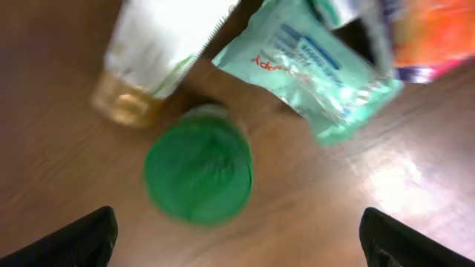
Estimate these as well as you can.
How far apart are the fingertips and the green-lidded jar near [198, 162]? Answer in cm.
Roughly 4.9 cm.
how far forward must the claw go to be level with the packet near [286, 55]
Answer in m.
Estimated 0.099 m.
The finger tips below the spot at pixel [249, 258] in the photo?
No.
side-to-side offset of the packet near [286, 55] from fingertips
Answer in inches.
For the packet near [286, 55]: 1.3 in to the right.
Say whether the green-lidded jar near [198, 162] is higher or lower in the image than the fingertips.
In the image, the green-lidded jar near [198, 162] appears higher than the fingertips.
